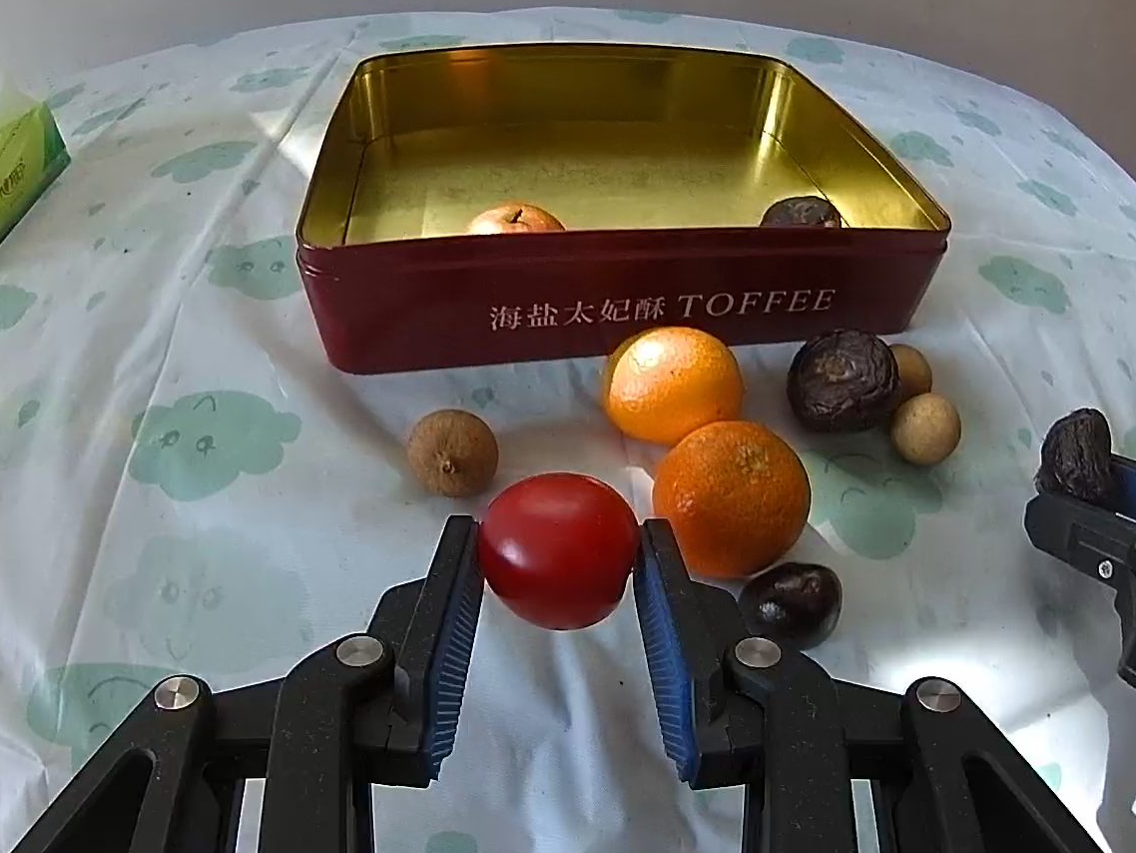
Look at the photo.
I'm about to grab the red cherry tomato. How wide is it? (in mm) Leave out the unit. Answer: 29
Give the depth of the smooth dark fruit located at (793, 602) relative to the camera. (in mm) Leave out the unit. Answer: 133
